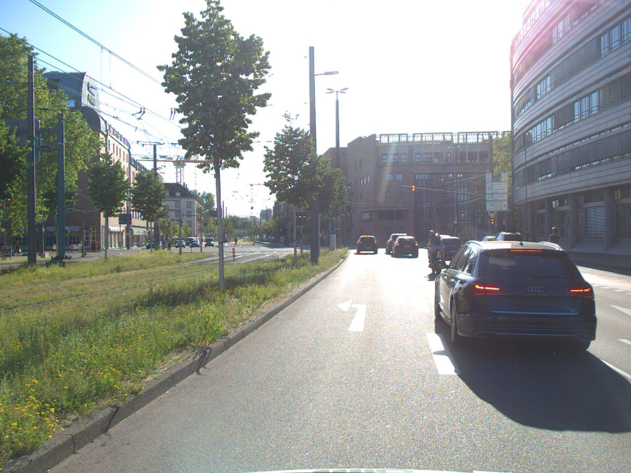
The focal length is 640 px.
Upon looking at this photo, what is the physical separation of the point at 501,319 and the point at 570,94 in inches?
1695

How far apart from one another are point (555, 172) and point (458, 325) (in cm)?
4440

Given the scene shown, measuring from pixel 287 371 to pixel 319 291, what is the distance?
34.0 feet

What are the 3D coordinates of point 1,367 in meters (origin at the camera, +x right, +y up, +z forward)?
(-3.54, -1.41, 7.27)

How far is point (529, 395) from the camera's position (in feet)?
20.6

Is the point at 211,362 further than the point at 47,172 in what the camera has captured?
No

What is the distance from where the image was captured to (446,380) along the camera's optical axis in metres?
7.14

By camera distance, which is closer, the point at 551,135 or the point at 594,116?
the point at 594,116

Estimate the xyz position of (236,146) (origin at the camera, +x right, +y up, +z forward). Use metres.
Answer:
(-1.71, 1.86, 13.84)

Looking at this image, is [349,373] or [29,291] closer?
[349,373]

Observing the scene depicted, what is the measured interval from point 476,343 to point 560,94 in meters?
44.5

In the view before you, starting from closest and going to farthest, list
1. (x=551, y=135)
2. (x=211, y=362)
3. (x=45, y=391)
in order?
(x=45, y=391) < (x=211, y=362) < (x=551, y=135)

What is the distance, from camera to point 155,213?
48401 mm

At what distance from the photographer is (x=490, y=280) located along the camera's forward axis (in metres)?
7.83

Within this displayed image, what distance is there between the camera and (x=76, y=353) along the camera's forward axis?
7085 mm

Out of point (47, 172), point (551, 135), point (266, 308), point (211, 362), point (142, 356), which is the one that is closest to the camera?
point (142, 356)

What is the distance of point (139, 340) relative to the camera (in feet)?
26.1

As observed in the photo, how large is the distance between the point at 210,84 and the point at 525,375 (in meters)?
8.41

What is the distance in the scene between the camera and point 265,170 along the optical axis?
25.8m

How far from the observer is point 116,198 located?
37028 mm

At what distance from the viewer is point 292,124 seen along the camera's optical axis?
25.5 meters

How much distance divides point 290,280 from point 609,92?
3094cm

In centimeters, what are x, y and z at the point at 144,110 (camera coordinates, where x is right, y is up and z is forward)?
(-788, 555, 2962)
